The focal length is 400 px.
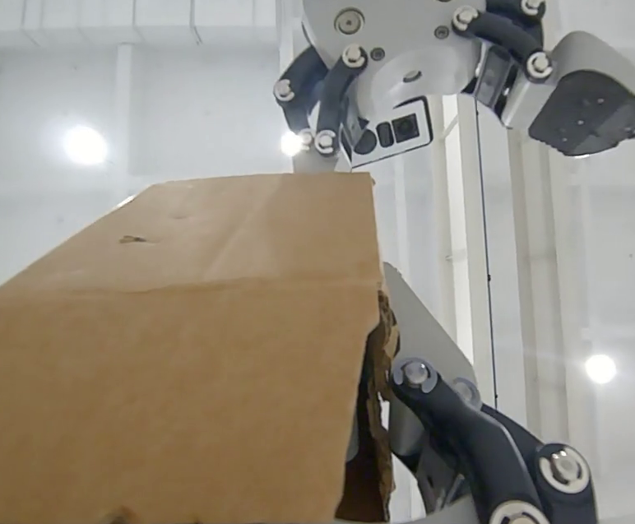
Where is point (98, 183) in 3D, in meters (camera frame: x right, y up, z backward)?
(-3.094, 1.106, -5.947)

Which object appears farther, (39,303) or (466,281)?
(466,281)

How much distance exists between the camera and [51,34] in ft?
18.258

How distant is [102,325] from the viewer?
0.071 m

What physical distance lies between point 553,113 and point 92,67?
23.237 feet

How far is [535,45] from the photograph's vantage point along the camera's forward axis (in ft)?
0.426

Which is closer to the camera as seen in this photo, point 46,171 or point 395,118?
point 395,118

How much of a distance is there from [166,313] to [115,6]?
7.029 m

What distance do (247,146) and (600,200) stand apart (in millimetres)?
4709

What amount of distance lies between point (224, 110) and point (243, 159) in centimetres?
78.8

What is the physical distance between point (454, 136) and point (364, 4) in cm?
513.7

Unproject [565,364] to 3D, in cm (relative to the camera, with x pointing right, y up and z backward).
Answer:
(284.6, -118.7, -414.8)

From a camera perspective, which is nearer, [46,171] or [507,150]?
[507,150]

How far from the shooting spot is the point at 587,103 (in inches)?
5.12

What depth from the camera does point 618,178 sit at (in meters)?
3.931

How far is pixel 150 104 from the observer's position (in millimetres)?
6028

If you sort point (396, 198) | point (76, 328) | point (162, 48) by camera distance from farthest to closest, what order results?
1. point (162, 48)
2. point (396, 198)
3. point (76, 328)

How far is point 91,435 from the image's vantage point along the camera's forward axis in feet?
0.201

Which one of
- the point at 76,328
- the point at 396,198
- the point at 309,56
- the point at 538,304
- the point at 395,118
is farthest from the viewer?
the point at 396,198

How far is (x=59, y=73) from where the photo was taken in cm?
578.8

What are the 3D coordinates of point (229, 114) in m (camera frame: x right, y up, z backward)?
(-1.282, 2.151, -5.977)

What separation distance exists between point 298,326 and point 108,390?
3.1cm

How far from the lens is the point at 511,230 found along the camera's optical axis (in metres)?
4.640
